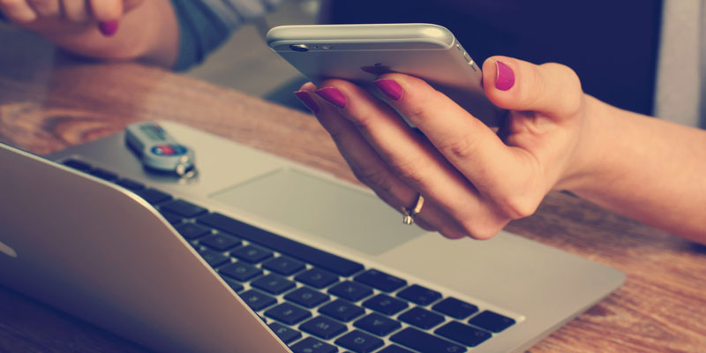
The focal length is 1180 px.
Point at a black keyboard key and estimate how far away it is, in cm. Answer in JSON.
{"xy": [283, 245], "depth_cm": 51.9}
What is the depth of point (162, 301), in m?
0.419
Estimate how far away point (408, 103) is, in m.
0.452
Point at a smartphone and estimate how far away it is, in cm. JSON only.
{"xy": [386, 56], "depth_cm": 43.3}
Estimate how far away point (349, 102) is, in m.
0.474
